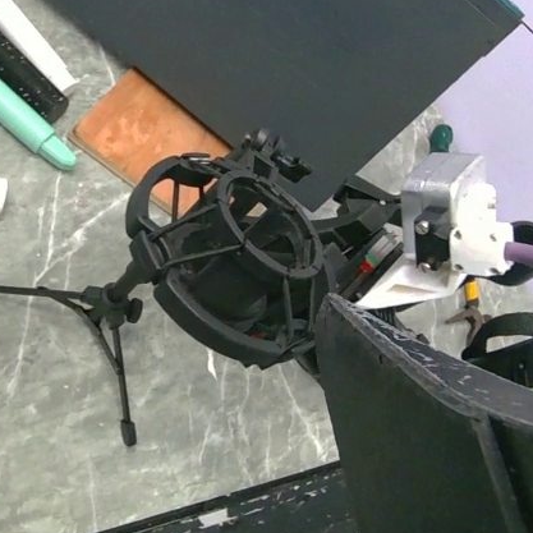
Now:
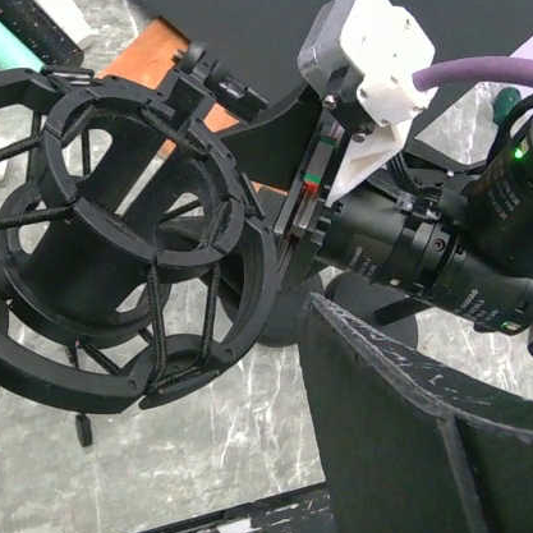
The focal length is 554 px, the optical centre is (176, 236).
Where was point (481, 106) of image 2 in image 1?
[419, 141]
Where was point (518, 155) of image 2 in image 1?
moved
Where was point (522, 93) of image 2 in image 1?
[454, 133]
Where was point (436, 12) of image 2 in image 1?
[373, 66]
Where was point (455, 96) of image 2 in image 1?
[393, 132]
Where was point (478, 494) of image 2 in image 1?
on the gripper
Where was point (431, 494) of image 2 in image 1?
on the gripper
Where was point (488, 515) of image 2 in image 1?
on the gripper
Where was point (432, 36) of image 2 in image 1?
[369, 86]
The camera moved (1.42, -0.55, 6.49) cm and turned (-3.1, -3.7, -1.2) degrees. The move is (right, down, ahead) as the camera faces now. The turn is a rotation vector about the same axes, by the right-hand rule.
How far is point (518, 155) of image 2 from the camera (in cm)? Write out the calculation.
Same point in image 1: it moved, so can't triangulate
Depth by eye ~ 20.7 cm
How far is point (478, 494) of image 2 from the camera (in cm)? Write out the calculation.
Same point in image 1: it moves with the camera, so can't triangulate
Depth by eye ~ 6.2 cm
